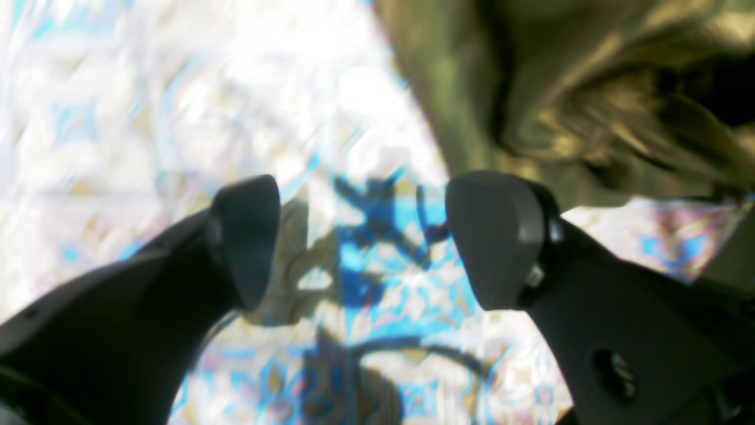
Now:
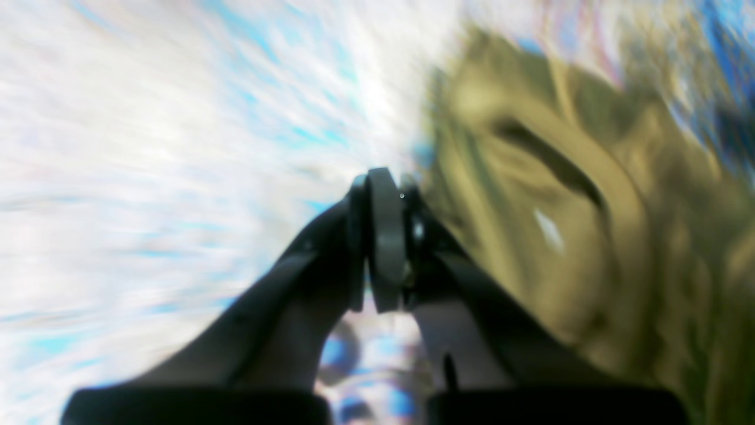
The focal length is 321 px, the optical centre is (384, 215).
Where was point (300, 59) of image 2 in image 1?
out of view
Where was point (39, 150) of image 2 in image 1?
out of view
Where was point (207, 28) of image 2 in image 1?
out of view
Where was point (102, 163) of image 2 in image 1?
out of view
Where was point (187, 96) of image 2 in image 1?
out of view
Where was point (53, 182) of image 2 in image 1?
out of view
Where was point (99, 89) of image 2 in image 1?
out of view
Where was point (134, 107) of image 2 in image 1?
out of view
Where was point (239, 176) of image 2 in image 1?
out of view
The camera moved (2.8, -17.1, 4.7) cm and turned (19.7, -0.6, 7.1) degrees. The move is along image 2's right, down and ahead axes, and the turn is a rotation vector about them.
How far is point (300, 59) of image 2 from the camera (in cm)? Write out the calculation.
Match in image 1: out of view, so can't triangulate
Depth ≈ 18.0 cm
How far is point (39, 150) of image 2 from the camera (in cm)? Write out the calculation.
Match in image 1: out of view, so can't triangulate
Depth ≈ 16.5 cm
